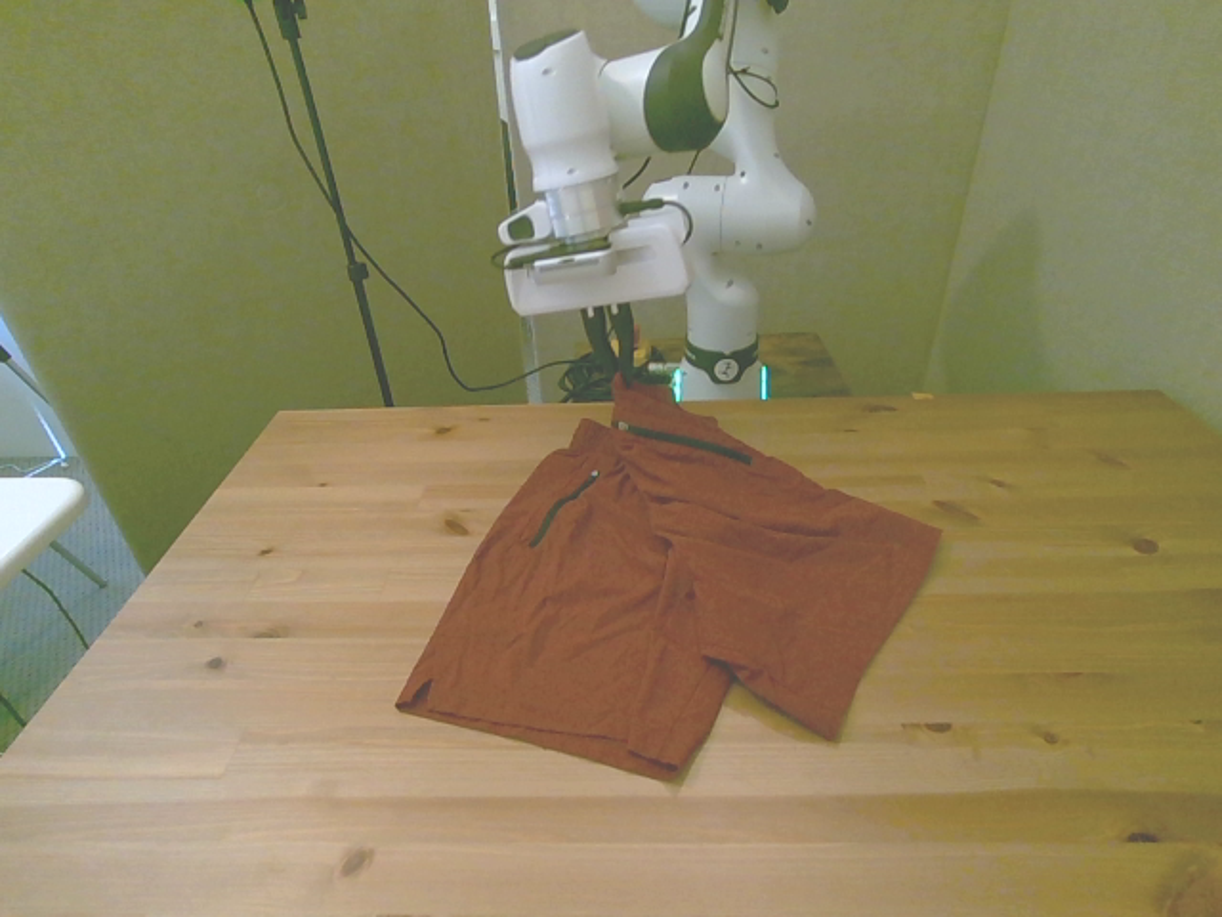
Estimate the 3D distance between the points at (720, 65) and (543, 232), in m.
0.230
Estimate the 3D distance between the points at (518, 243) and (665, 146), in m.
0.176
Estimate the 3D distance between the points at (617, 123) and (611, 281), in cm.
15.2
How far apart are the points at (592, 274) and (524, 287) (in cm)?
8.0
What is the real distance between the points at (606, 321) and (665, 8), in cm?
36.8
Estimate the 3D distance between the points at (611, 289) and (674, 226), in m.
0.090
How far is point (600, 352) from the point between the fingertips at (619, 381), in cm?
4.3
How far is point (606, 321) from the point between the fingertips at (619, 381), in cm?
7.5
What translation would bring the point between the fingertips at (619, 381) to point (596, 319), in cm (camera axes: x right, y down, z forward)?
-2.5, -6.1, -4.2
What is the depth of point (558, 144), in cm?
68.7
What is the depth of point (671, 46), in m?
0.698
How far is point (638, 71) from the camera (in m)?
0.708
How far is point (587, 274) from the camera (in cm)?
76.9
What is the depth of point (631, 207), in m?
0.734
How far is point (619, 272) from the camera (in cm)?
75.8
